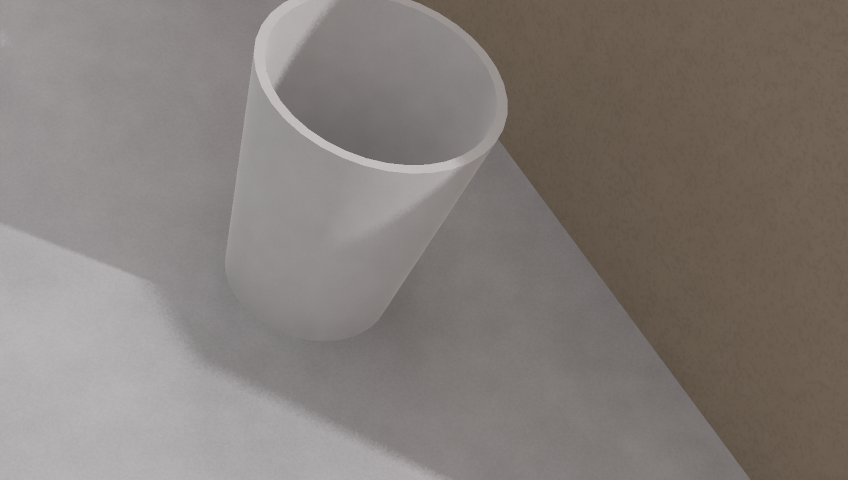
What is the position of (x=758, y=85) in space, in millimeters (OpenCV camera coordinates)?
(93, -43, 639)

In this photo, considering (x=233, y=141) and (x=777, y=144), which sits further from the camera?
(x=233, y=141)

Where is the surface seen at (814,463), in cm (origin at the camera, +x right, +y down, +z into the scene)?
(11.0, 6.3, 65.3)

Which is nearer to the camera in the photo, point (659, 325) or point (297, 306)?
point (297, 306)

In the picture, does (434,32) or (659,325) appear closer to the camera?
(434,32)

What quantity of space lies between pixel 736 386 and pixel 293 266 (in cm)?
13.7

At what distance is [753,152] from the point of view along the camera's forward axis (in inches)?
25.44

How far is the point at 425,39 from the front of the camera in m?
0.653

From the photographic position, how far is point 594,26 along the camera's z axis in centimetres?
69.3

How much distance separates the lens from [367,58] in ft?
2.167

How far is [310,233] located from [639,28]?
0.122 metres

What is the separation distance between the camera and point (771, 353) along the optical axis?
25.92 inches

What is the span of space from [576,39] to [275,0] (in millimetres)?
114

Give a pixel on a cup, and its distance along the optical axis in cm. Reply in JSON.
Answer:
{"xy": [330, 202], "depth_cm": 61.5}

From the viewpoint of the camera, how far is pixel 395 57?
0.659m

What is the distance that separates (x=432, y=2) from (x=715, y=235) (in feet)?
0.481

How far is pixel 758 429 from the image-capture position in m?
0.670

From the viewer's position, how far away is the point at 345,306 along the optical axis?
2.143 ft
